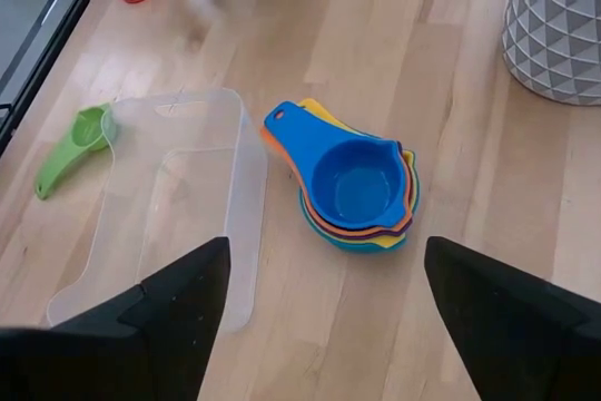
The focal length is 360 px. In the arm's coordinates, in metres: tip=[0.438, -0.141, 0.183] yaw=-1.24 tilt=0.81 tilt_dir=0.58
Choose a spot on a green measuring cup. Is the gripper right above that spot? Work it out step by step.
Green measuring cup: pixel (85, 140)
Where the gripper would land: (367, 320)
Offset right in the picture ≈ -0.300 m
Offset up in the picture ≈ 0.200 m
Picture right, in the arm's axes = (cos(yaw), sin(yaw)) = (cos(-1.24), sin(-1.24)) = (0.325, -0.946)
Picture up, in the arm's axes = (-sin(yaw), cos(yaw)) = (0.946, 0.325)
Move = offset right · picture right + offset up · picture up = -0.300 · (0.325, -0.946) + 0.200 · (0.946, 0.325) = (0.092, 0.349) m
New position = tip + move = (0.438, -0.141) + (0.092, 0.349) = (0.530, 0.208) m
Distance to move = √(0.092² + 0.349²) = 0.361 m
Lined up (within 0.02 m)? 0.361 ≥ 0.02, so no
